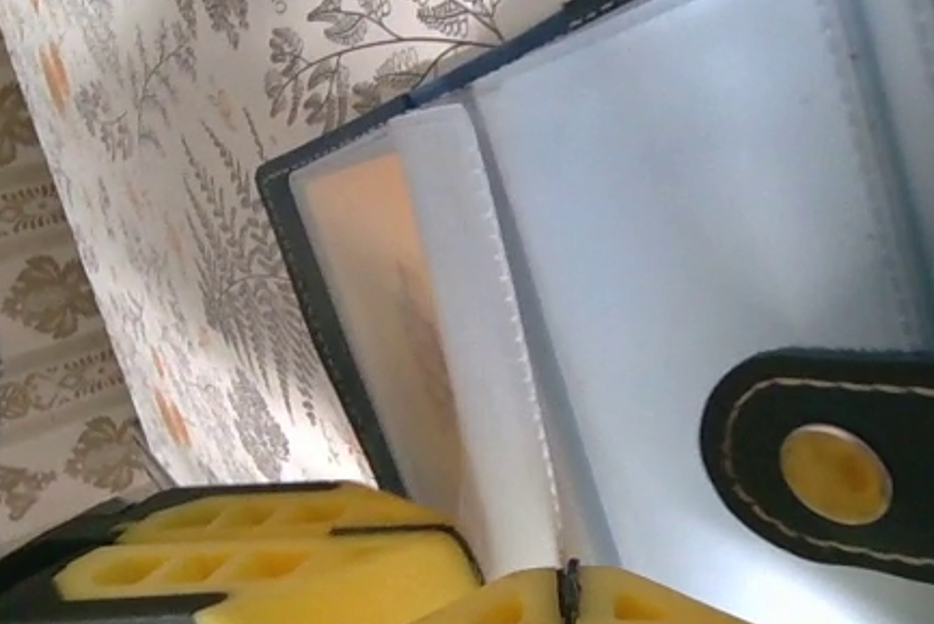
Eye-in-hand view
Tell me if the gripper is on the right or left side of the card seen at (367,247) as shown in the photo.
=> right
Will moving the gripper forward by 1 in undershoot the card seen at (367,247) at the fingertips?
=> yes
